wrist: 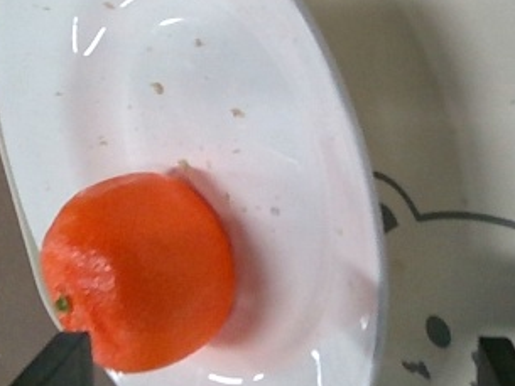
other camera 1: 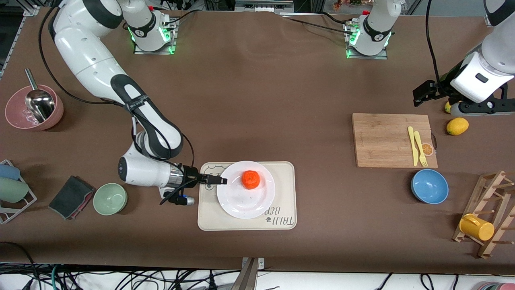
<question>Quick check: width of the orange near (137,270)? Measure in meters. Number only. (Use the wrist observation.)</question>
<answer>0.065</answer>
